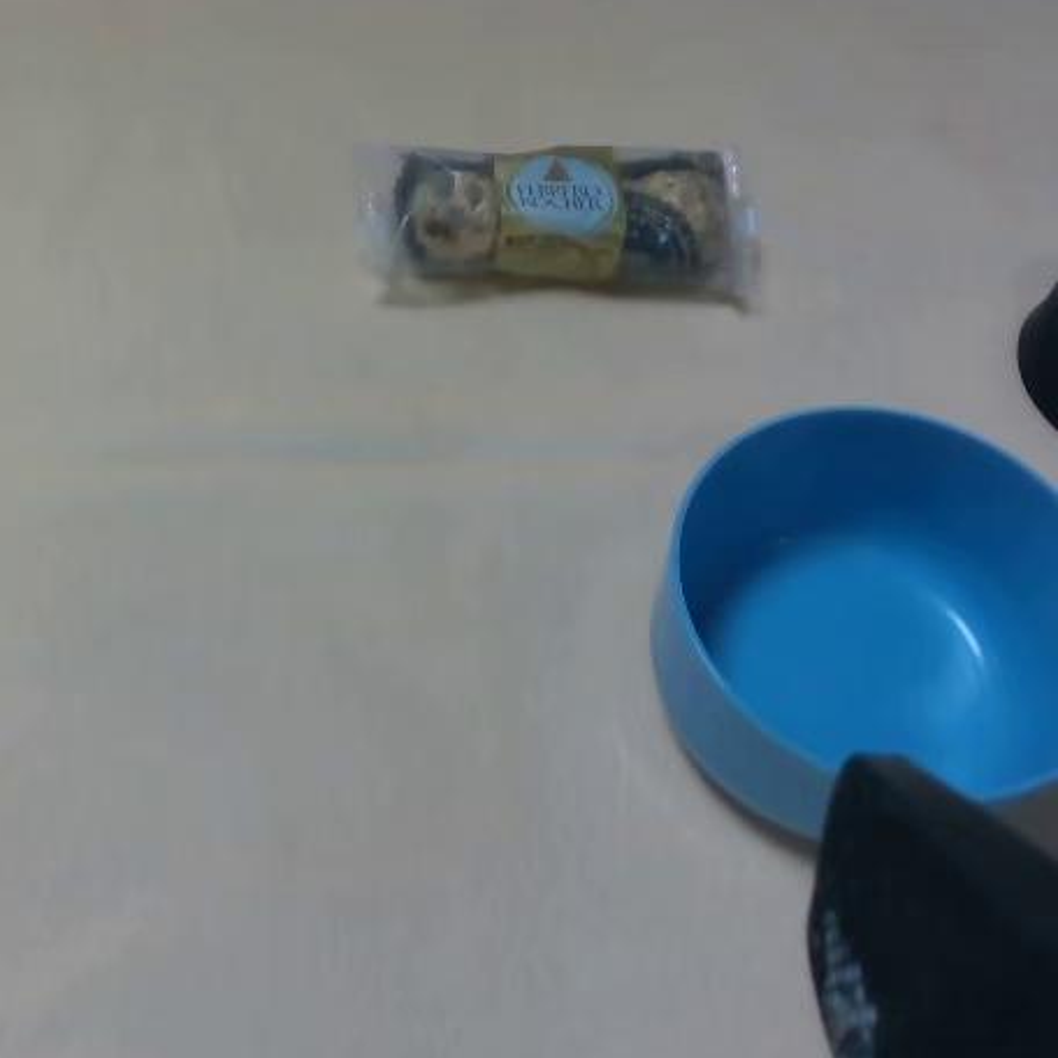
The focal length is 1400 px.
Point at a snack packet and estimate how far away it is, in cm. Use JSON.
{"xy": [627, 219], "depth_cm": 43.2}
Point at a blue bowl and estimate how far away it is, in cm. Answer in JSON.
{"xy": [859, 595], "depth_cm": 39.6}
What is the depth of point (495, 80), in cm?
53.9
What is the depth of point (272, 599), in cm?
39.7
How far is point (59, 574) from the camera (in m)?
0.402
